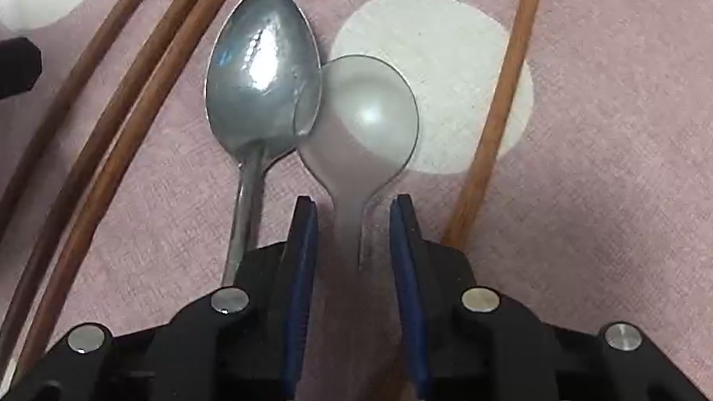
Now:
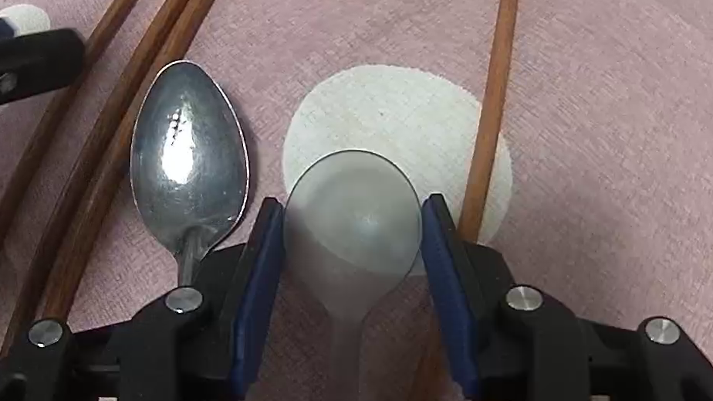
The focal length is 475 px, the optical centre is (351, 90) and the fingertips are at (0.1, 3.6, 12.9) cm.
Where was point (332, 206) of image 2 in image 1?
[350, 97]
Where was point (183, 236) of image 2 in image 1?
[246, 148]
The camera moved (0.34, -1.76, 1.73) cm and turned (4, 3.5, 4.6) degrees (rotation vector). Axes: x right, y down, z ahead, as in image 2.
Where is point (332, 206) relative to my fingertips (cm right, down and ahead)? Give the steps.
Match in image 1: (350, 97)
Lens distortion: small
Corrected for the turn = (350, 97) rotated by (-4, -3.5, -4.6) degrees = (323, 132)
Disparity in y = 132 − 206 = -74 px
Pixels from centre = 132 − 90 = 42 px
Depth = (focal length × move down − pixels from centre × move ahead) / disparity = (475 × (-1.76) − 42 × 1.73) / (-74) = (-836 − 72.66) / (-74) = -908.66 / (-74) = 12.3 cm
Right of the camera = (x − centre x) × depth / focal length = (332 − 351) × 12.3 / 475 = -0.5 cm
Down from the camera = (y − centre y) × depth / focal length = (206 − 90) × 12.3 / 475 = 3.0 cm
From the fingertips = (right, down, depth) − fingertips = (-0.5, 3.0, 12.3) − (0.1, 3.6, 12.9) = (-0.6, -0.6, -0.6) cm
Would the fingertips close on that exact spot? yes
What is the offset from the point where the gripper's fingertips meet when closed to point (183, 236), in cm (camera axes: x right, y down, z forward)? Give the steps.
Match in image 1: (246, 148)
Lens distortion: too large to triangulate
Depth by eye ≈ 12.3 cm
Right of the camera ≈ -4.7 cm
Down from the camera ≈ 4.1 cm
From the fingertips = (right, down, depth) − fingertips = (-4.7, 4.1, 12.3) − (0.1, 3.6, 12.9) = (-4.8, 0.5, -0.6) cm
Would the fingertips close on that exact spot? maybe
